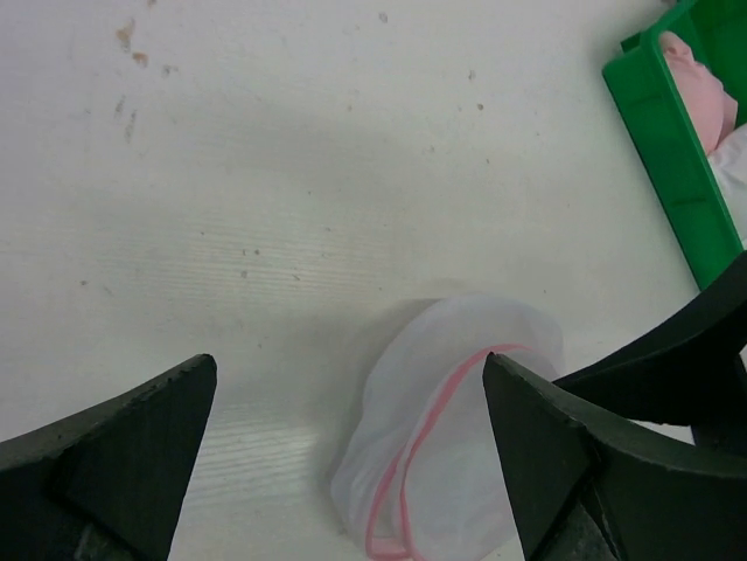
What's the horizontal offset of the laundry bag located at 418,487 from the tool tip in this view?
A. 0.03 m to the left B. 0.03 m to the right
B. 0.03 m to the right
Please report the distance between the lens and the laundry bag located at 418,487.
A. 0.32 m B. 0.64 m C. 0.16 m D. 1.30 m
A. 0.32 m
